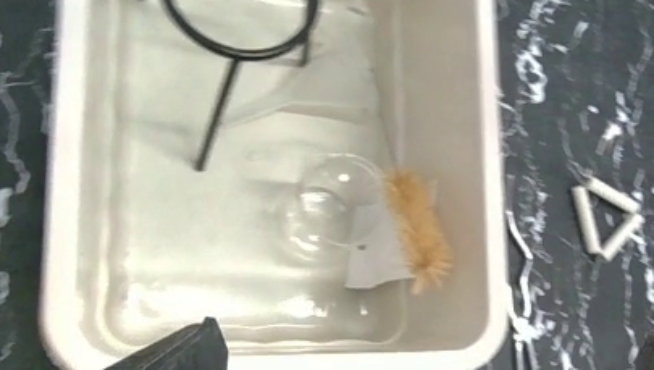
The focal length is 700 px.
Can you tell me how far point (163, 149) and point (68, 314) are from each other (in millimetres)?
188

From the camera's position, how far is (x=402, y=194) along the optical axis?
410mm

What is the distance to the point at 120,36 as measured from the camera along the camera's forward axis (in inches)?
18.53

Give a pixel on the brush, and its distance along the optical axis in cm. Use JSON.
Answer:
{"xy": [419, 228], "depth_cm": 38.8}

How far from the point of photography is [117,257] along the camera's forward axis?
1.437ft

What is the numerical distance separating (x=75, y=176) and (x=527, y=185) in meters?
0.347

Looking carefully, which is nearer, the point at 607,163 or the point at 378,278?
the point at 378,278

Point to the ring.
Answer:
(220, 109)

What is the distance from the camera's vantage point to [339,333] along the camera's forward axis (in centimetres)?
46.1

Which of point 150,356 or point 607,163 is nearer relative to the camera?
point 150,356

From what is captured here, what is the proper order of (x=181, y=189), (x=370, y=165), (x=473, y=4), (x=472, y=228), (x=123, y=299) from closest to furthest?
1. (x=472, y=228)
2. (x=473, y=4)
3. (x=123, y=299)
4. (x=181, y=189)
5. (x=370, y=165)

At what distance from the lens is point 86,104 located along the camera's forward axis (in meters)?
0.327

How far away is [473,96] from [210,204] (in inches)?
7.36

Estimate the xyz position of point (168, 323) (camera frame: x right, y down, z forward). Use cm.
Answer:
(-9.5, 8.6, 44.1)

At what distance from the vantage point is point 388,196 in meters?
0.416

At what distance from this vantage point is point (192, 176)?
0.470 meters

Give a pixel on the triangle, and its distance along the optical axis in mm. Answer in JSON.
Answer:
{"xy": [588, 220], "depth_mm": 540}

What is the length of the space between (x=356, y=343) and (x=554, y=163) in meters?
0.228

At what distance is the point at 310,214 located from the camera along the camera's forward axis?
1.585ft

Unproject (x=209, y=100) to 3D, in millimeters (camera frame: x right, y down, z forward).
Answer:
(-75, -54, 486)
